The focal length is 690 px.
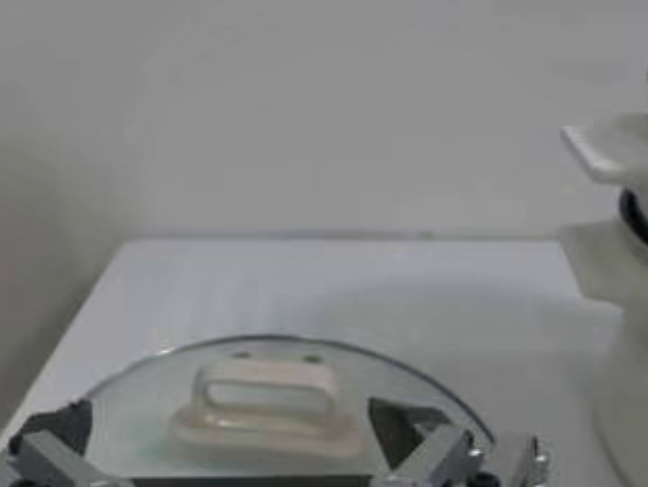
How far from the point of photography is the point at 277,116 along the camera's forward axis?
700 mm

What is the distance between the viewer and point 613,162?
0.346 m

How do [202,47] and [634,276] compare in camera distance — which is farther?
[202,47]

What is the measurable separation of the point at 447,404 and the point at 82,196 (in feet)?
1.486

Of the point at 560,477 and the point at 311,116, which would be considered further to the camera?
the point at 311,116

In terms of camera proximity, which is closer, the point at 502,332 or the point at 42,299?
the point at 502,332

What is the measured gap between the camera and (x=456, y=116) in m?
0.703

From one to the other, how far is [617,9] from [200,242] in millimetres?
445

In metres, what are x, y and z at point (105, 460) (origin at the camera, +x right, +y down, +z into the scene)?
(-0.136, 0.135, 0.411)

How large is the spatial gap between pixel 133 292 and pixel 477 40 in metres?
0.396

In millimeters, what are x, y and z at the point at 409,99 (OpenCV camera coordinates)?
(79, -139, 696)

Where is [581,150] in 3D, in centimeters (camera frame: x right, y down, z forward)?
(12.4, -4.6, 36.9)

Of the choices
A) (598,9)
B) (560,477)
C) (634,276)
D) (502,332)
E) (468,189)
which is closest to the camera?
(634,276)

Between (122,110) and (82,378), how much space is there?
12.39 inches

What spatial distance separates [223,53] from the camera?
67.6 centimetres

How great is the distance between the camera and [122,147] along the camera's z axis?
27.89 inches

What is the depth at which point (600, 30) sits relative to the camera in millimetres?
676

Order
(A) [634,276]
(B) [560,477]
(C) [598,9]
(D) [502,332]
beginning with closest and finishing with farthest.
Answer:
(A) [634,276], (B) [560,477], (D) [502,332], (C) [598,9]

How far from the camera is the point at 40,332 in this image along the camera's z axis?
785mm

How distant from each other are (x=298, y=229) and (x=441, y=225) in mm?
146

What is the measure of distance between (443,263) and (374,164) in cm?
12.1

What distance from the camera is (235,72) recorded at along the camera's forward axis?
684 millimetres

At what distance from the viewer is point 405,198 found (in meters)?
0.732
